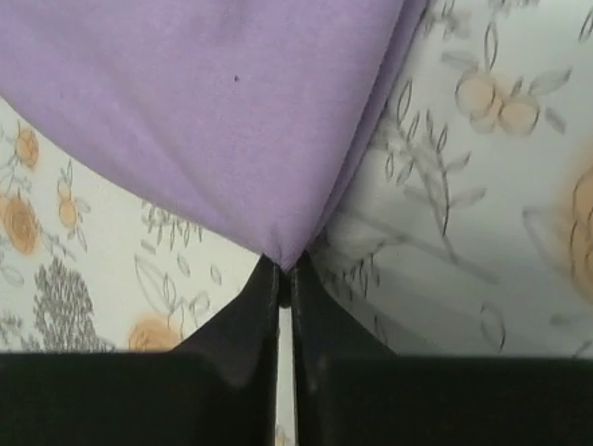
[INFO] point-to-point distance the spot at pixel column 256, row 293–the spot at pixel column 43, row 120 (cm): 13.5
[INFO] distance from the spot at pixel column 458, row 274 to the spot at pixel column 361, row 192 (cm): 3.2
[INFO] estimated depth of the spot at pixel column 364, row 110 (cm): 13.2
